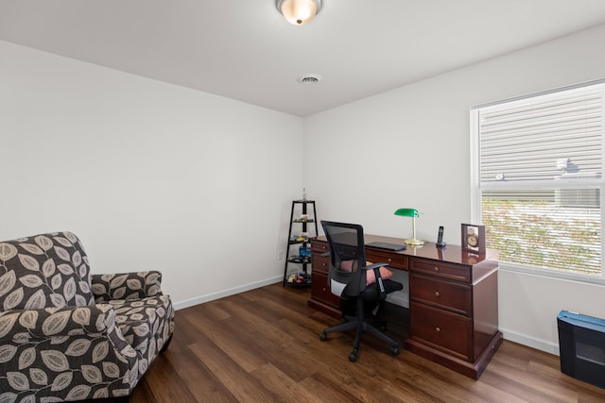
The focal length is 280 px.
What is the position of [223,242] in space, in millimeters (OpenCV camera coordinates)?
(-1003, 517, 3531)

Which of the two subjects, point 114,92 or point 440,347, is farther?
point 114,92

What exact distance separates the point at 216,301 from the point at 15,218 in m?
2.03

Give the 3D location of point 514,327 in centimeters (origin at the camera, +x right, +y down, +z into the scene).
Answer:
(184, 109, 241)

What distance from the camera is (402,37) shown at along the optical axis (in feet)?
7.00

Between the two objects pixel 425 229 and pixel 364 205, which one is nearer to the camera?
pixel 425 229

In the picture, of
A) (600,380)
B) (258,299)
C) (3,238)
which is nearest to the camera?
(600,380)

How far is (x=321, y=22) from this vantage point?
1.94 meters

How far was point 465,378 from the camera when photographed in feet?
6.40

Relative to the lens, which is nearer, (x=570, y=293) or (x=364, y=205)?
(x=570, y=293)

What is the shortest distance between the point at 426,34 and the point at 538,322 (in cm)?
248

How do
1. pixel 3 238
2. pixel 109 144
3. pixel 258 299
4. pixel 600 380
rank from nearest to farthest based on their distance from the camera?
pixel 600 380
pixel 3 238
pixel 109 144
pixel 258 299

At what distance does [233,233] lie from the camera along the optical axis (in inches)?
143

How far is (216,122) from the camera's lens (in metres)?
3.43

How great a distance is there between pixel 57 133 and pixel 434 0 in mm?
3115

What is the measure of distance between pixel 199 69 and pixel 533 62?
2.92 meters

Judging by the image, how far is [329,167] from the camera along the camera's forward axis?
3977mm

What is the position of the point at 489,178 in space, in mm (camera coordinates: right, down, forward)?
(1744, -212, 2596)

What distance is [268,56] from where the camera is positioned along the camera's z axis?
2.43 m

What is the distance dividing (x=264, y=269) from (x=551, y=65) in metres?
3.71

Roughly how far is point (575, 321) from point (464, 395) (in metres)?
0.99

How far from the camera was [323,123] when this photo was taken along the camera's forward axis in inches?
159

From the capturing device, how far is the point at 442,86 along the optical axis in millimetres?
2791
